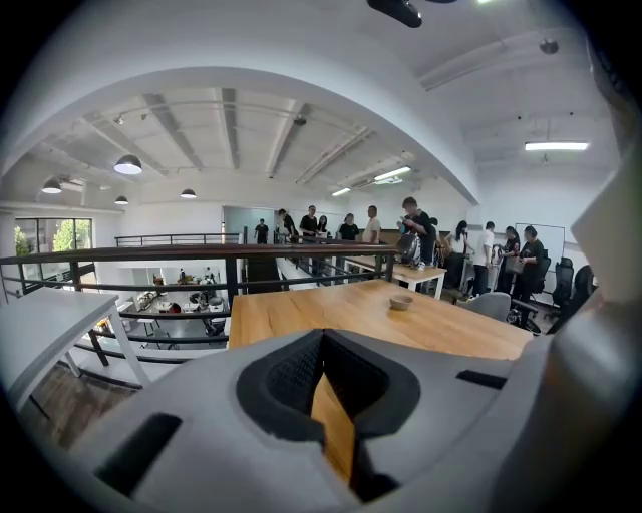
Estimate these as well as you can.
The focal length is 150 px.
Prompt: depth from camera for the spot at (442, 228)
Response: Roughly 3.579 m.

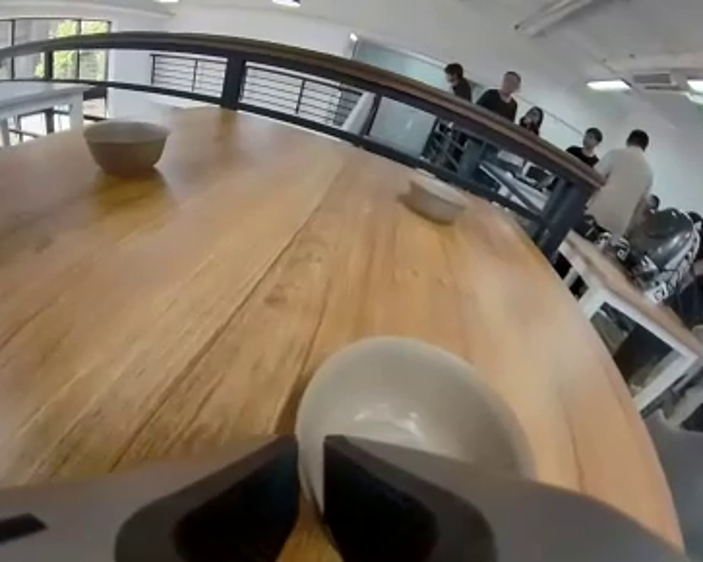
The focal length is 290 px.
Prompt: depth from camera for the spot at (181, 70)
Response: Roughly 5.454 m.

